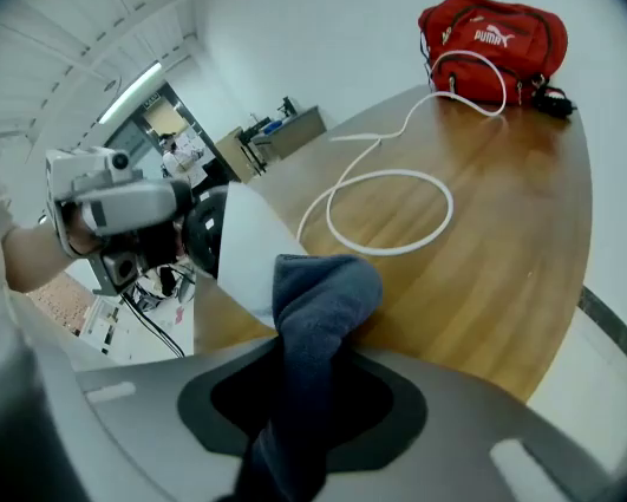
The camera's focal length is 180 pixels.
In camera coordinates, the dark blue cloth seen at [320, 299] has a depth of 7.7 centimeters.
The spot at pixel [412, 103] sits 38.8 centimeters from the camera.
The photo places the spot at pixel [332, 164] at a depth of 31.9 centimeters.
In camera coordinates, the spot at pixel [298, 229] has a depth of 23.5 centimeters.
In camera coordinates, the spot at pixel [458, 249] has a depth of 12.0 centimeters.
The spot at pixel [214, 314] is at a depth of 20.0 centimeters.
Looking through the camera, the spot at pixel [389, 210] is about 18.1 centimeters away.
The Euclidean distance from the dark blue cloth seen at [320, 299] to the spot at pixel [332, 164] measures 30.6 centimeters.
